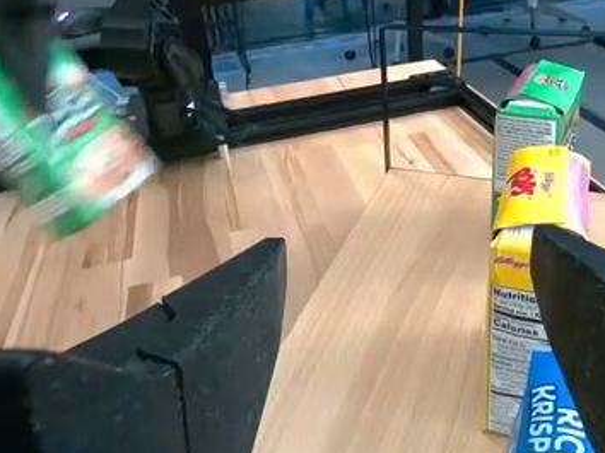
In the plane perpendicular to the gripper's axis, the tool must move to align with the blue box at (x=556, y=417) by 4.1 cm right and 6.0 cm down.
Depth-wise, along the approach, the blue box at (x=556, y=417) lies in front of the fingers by 1.5 cm.
